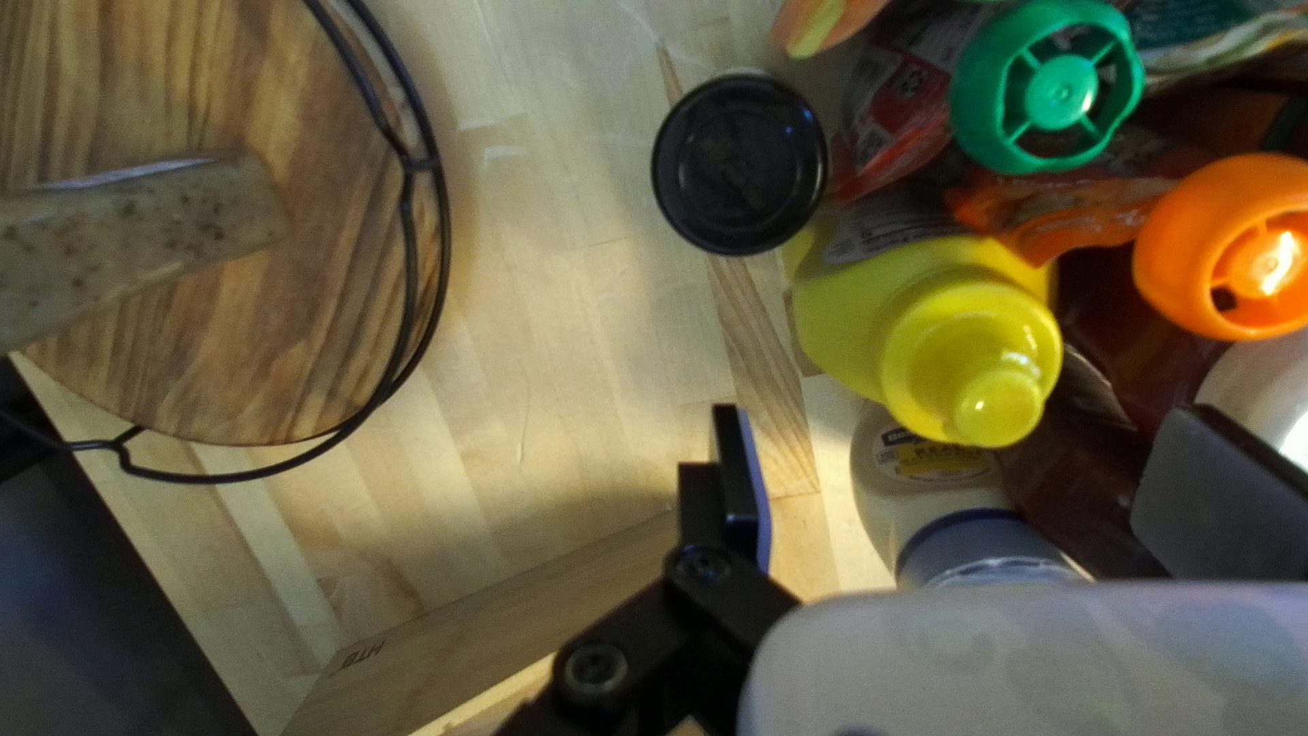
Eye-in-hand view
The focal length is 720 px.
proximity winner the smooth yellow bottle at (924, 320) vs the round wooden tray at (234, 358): The smooth yellow bottle.
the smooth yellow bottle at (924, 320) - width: 0.048 metres.
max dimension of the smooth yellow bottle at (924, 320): 0.073 metres.
